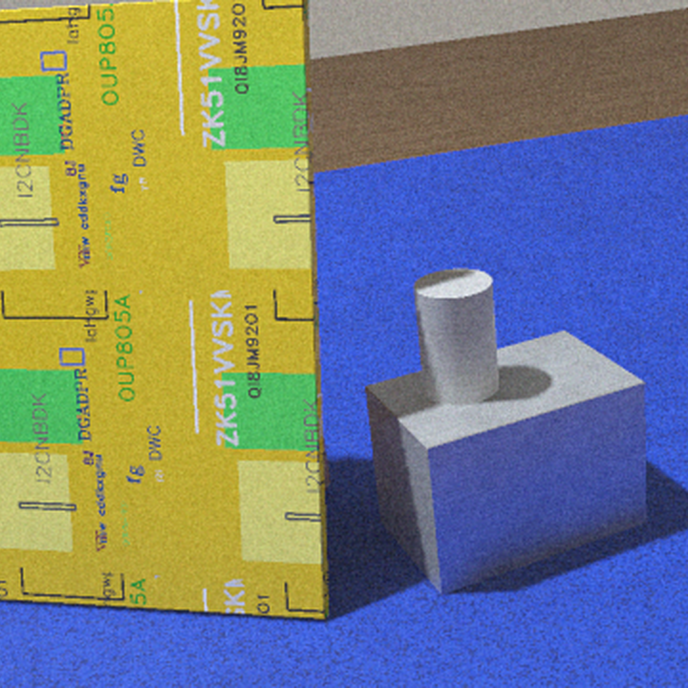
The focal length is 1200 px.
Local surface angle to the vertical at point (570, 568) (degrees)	90 degrees
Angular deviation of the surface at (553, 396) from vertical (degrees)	90 degrees
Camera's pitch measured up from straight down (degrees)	66 degrees
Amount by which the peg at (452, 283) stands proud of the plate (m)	0.047 metres
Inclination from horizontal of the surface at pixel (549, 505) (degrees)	90 degrees
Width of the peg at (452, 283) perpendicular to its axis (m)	0.032 metres
